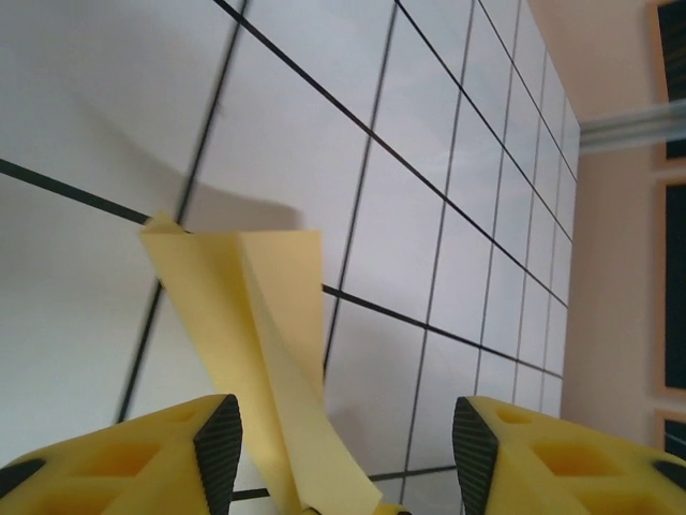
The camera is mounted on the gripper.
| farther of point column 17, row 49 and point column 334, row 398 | point column 334, row 398 |
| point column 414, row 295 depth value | 29.3 centimeters |
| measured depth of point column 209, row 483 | 7.6 centimeters |
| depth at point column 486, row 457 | 7.3 centimeters |
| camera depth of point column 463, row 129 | 35.4 centimeters |
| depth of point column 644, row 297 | 61.6 centimeters |
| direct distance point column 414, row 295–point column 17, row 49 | 24.0 centimeters |
